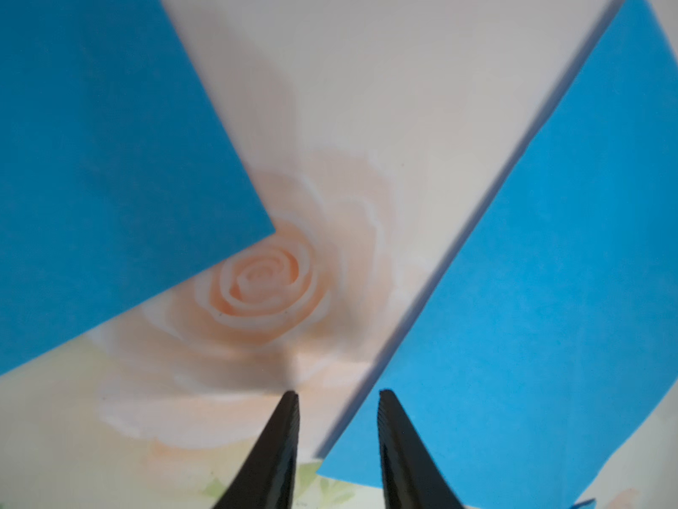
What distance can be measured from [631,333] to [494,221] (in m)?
0.109

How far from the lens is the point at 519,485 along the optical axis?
6.23 inches

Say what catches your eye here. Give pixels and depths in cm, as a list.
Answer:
- pastel floral-printed table (384, 87): 7.7 cm
- tilted sheet (582, 309): 12.6 cm
- half-hidden bright blue paper sheet (76, 175): 6.6 cm

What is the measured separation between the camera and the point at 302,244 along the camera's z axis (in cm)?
8.5

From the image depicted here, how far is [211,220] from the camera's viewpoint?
0.077 meters

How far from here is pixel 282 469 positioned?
0.240 ft

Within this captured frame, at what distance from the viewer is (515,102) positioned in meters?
0.087

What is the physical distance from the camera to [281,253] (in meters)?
0.085

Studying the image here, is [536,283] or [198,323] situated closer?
[198,323]

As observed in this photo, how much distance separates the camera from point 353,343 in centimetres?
10.1

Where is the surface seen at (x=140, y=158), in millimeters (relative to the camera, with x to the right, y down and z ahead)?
(-48, -22, 68)

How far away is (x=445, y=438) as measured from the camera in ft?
0.429

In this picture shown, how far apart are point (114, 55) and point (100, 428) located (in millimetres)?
97

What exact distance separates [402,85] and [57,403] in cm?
12.9

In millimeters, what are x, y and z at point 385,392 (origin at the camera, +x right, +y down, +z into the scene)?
(15, 42, 93)

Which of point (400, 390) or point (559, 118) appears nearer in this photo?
point (559, 118)

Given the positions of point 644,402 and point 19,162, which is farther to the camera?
point 644,402

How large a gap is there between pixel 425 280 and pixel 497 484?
12.9 cm
